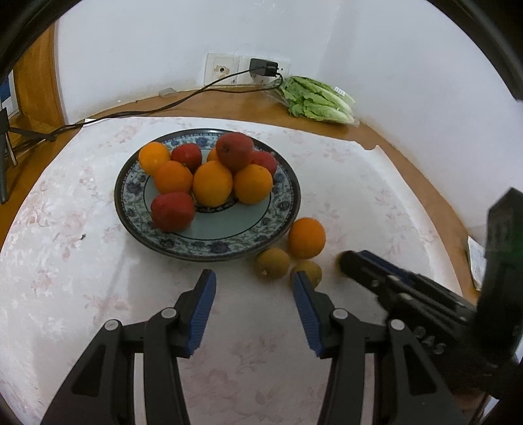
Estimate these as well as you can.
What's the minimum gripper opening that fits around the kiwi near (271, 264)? Probably around 24 mm.
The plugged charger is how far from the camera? Looks like 353 mm.
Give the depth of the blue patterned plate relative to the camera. About 162 mm.
